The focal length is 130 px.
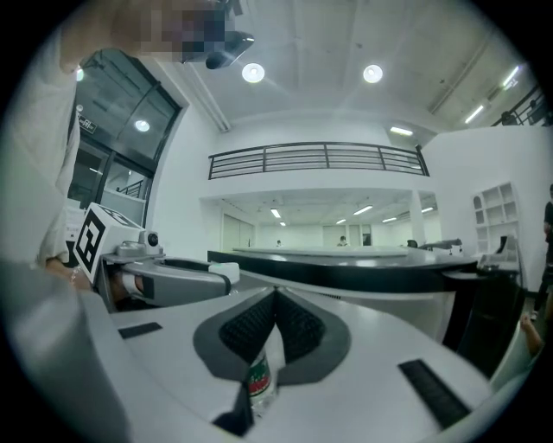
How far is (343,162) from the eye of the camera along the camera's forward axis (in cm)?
281.6

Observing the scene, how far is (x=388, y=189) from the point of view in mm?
2451

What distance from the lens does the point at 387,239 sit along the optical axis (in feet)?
18.63

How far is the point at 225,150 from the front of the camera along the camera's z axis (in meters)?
3.35

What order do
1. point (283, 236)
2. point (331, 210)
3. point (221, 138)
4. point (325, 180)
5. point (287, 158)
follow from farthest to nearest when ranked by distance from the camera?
1. point (283, 236)
2. point (331, 210)
3. point (221, 138)
4. point (287, 158)
5. point (325, 180)

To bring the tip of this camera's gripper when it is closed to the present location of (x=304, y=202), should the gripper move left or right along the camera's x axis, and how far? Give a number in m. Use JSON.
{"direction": "right", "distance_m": 0.783}

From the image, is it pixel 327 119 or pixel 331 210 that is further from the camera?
pixel 331 210

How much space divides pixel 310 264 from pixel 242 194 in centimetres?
296.6

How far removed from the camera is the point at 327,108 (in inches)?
116.34

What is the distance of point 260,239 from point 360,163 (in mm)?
5467

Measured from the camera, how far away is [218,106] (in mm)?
2685

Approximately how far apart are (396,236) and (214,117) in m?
9.54

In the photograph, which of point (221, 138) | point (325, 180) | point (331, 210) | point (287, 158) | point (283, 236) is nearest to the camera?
point (325, 180)

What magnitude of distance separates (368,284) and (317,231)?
6645 millimetres

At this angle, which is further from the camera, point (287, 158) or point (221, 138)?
point (221, 138)

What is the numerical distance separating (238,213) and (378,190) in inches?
192.34

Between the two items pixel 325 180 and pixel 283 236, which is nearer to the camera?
pixel 325 180

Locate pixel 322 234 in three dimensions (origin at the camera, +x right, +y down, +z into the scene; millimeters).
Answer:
(2222, 575, 6393)

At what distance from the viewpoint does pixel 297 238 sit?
21.437 ft

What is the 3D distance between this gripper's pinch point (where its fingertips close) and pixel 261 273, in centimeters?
6.5

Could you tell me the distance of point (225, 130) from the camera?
349.7 centimetres

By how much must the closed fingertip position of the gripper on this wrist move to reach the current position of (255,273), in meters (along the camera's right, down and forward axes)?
(-0.026, 0.019, 0.067)

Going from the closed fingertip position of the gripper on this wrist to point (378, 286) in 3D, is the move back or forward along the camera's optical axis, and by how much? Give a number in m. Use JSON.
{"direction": "back", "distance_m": 0.021}

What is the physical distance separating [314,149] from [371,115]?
8.139ft

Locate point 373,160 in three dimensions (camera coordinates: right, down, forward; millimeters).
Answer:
(2466, -1621, 2756)

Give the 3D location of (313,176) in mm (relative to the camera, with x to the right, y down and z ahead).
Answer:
(743, -1011, 2679)

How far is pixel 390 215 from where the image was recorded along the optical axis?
5.15 metres
